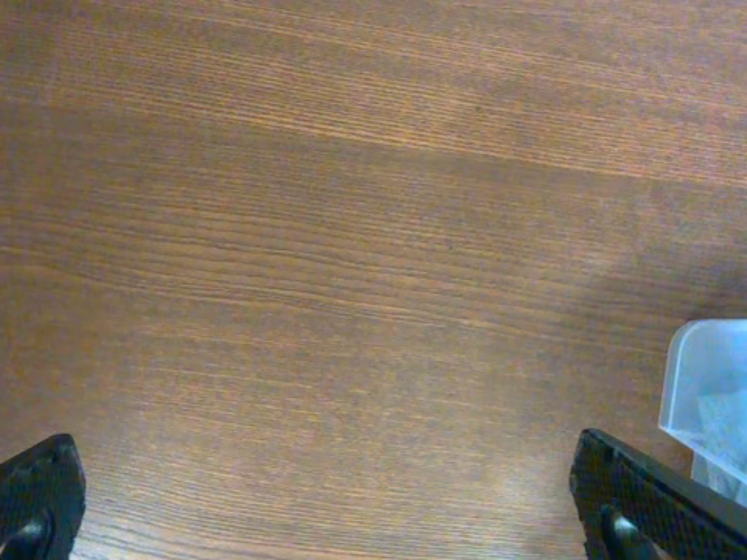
Distance from the end of the fingers to the container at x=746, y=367, please.
[a] 0.322 m
[b] 0.117 m
[c] 0.230 m
[d] 0.164 m

[a] 0.322 m

